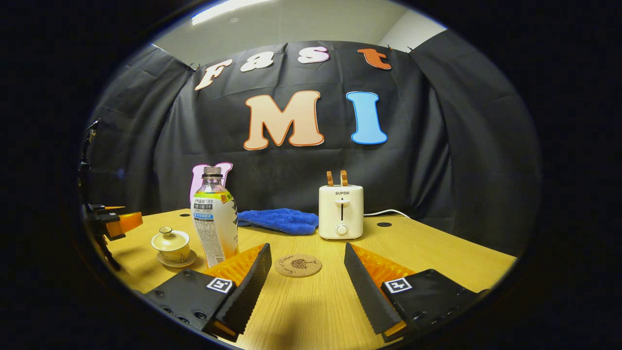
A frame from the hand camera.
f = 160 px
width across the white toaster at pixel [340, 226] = 13.2 centimeters
